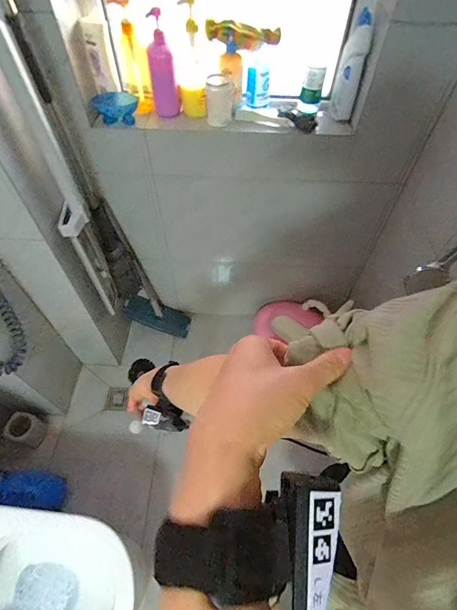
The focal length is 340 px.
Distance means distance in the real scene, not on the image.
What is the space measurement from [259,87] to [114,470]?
60.16 inches

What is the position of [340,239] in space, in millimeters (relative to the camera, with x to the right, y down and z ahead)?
(418, -246, 1283)

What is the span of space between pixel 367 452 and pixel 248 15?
1.281 metres

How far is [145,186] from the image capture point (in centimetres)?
114.7

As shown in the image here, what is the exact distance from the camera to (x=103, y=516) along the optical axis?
53.60 inches

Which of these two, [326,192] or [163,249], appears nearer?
[326,192]

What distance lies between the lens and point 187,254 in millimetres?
1431

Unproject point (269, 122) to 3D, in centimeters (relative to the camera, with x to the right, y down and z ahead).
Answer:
(11.8, -52.1, 97.9)

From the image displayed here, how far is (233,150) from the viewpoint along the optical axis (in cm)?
102.6

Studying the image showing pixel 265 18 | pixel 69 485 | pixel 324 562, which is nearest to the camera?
pixel 324 562

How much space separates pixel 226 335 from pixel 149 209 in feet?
2.474

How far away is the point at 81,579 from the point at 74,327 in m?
0.774

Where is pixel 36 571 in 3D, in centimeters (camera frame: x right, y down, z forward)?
(-52.2, 72.4, 93.1)

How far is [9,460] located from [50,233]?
0.864 m

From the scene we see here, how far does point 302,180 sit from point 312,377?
0.991m

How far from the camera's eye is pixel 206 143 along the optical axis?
1.016 metres

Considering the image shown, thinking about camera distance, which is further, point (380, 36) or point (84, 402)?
point (84, 402)

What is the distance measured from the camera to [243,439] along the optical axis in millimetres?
176

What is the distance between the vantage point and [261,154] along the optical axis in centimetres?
102.4

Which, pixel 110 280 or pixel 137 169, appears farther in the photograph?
pixel 110 280

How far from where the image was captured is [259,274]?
1529mm

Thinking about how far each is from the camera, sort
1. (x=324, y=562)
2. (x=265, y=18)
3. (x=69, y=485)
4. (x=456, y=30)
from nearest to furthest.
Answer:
(x=324, y=562) → (x=456, y=30) → (x=265, y=18) → (x=69, y=485)

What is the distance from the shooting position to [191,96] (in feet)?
3.135
